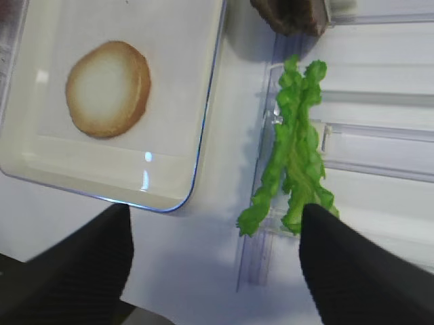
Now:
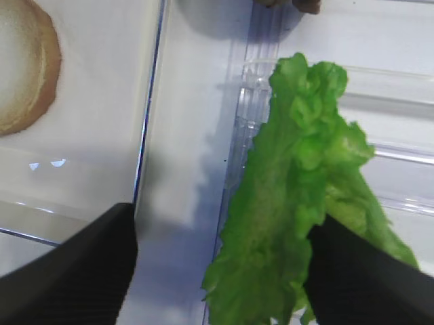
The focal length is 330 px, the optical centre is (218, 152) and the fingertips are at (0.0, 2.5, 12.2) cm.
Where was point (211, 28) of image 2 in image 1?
[252, 55]
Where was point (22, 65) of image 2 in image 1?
[125, 88]
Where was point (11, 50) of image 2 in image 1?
[119, 79]
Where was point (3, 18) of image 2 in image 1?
[116, 60]
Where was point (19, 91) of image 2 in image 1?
[122, 105]
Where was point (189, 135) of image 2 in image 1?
[235, 130]
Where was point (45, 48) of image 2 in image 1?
[141, 76]
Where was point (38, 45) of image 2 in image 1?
[137, 75]
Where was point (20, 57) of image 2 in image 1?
[124, 83]
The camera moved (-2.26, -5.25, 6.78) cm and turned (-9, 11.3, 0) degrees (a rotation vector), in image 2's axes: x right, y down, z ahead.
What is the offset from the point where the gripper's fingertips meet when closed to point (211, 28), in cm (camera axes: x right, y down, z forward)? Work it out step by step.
Same point in image 1: (252, 55)
Lens distortion: small
With the camera's turn undone = (252, 55) rotated by (9, -11.3, 0) degrees = (187, -5)
Parallax in y = -5 − 28 = -33 px
Pixels from centre = -5 − 152 = -157 px
Depth = (focal length × move down − pixels from centre × move ahead) ÷ parallax = (330 × (-5.25) − (-157) × 6.78) ÷ (-33) = (-1732.5 − (-1064.46)) ÷ (-33) = -668.04 ÷ (-33) = 20.2 cm
Right of the camera = (x − centre x) × depth ÷ focal length = (211 − 218) × 20.2 ÷ 330 = -0.4 cm
Down from the camera = (y − centre y) × depth ÷ focal length = (28 − 152) × 20.2 ÷ 330 = -7.6 cm
From the fingertips = (right, down, depth) − fingertips = (-0.4, -7.6, 20.2) − (0.0, 2.5, 12.2) = (-0.4, -10.1, 8.0) cm
Would closing now pinch that exact spot? no
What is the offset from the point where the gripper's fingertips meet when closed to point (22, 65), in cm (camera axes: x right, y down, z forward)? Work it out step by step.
Same point in image 1: (125, 88)
Lens distortion: small
With the camera's turn undone = (125, 88) rotated by (9, -11.3, 0) degrees = (43, 24)
Parallax in y = 24 − 65 = -41 px
Pixels from centre = 24 − 152 = -128 px
Depth = (focal length × move down − pixels from centre × move ahead) ÷ parallax = (330 × (-5.25) − (-128) × 6.78) ÷ (-41) = (-1732.5 − (-867.84)) ÷ (-41) = -864.66 ÷ (-41) = 21.1 cm
Right of the camera ≈ -12.4 cm
Down from the camera ≈ -5.5 cm
From the fingertips = (right, down, depth) − fingertips = (-12.4, -5.5, 21.1) − (0.0, 2.5, 12.2) = (-12.4, -8.0, 8.9) cm
Would closing now pinch that exact spot? no
